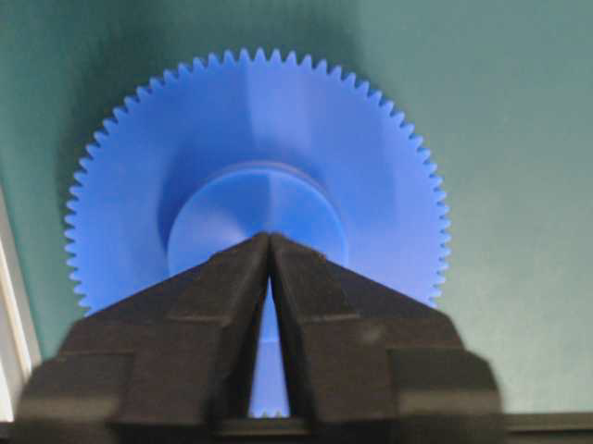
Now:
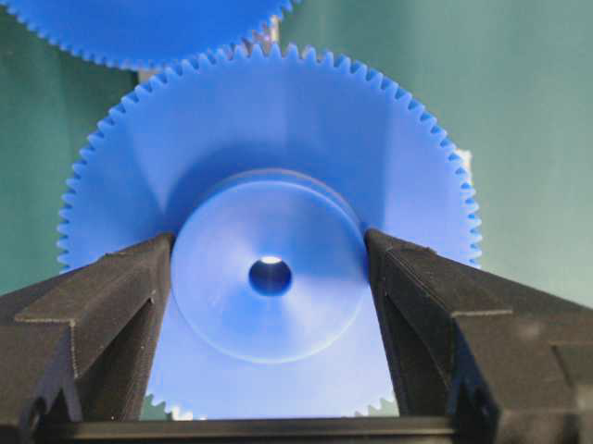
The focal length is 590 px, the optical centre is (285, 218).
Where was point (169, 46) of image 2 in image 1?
out of view
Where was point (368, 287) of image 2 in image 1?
moved
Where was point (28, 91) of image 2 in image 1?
out of view
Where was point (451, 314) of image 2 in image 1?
on the gripper
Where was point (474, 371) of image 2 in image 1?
on the gripper
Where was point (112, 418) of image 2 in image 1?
on the gripper
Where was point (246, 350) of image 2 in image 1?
out of view
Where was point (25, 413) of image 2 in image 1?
on the gripper
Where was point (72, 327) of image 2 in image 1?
on the gripper
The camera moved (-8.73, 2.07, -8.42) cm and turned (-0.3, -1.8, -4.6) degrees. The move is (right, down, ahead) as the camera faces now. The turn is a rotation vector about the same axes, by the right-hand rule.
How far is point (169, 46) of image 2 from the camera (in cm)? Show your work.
Match in image 1: out of view, so can't triangulate
Estimated depth ≈ 23.2 cm
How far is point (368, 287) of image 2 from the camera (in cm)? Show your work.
Match in image 1: it moved, so can't triangulate
Estimated depth ≈ 15.8 cm
